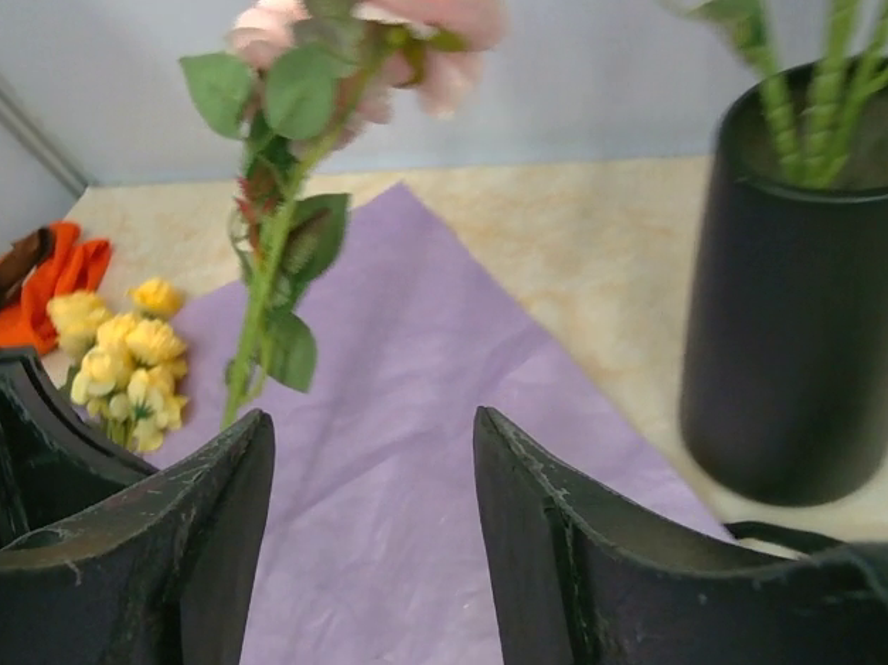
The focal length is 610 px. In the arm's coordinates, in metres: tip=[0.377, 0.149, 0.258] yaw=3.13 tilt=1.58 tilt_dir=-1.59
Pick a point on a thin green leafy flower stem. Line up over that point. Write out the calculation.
Thin green leafy flower stem: at (282, 218)
Where the gripper would land: (538, 656)
Offset right in the image ≈ -0.055 m
Offset up in the image ≈ 0.129 m
Image right, in the arm's axes = (cos(yaw), sin(yaw)) = (cos(3.13), sin(3.13)) = (-1.000, 0.012)
Image up, in the arm's axes = (-sin(yaw), cos(yaw)) = (-0.012, -1.000)
Move = offset right × image right + offset up × image up = -0.055 × (-1.000, 0.012) + 0.129 × (-0.012, -1.000) = (0.053, -0.130) m
New position = tip + move = (0.377, 0.149) + (0.053, -0.130) = (0.430, 0.019) m
Length of the move = √(0.053² + (-0.130)²) = 0.140 m
Lined up already (within 0.02 m)? 0.140 ≥ 0.02, so no
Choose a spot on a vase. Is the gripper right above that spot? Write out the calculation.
Vase: at (824, 266)
Where the gripper would land: (538, 656)
Offset right in the image ≈ 0.131 m
Offset up in the image ≈ 0.060 m
Image right, in the arm's axes = (cos(yaw), sin(yaw)) = (cos(3.13), sin(3.13)) = (-1.000, 0.012)
Image up, in the arm's axes = (-sin(yaw), cos(yaw)) = (-0.012, -1.000)
Move = offset right × image right + offset up × image up = 0.131 × (-1.000, 0.012) + 0.060 × (-0.012, -1.000) = (-0.132, -0.058) m
New position = tip + move = (0.377, 0.149) + (-0.132, -0.058) = (0.245, 0.091) m
Length of the move = √((-0.132)² + (-0.058)²) = 0.144 m
Lined up (within 0.02 m)? 0.144 ≥ 0.02, so no
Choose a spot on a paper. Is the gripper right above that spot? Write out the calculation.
Paper: at (370, 599)
Where the gripper would land: (538, 656)
Offset right in the image ≈ -0.095 m
Offset up in the image ≈ 0.040 m
Image right, in the arm's axes = (cos(yaw), sin(yaw)) = (cos(3.13), sin(3.13)) = (-1.000, 0.012)
Image up, in the arm's axes = (-sin(yaw), cos(yaw)) = (-0.012, -1.000)
Move = offset right × image right + offset up × image up = -0.095 × (-1.000, 0.012) + 0.040 × (-0.012, -1.000) = (0.095, -0.041) m
New position = tip + move = (0.377, 0.149) + (0.095, -0.041) = (0.472, 0.108) m
Length of the move = √(0.095² + (-0.041)²) = 0.103 m
Lined up (within 0.02 m)? 0.103 ≥ 0.02, so no
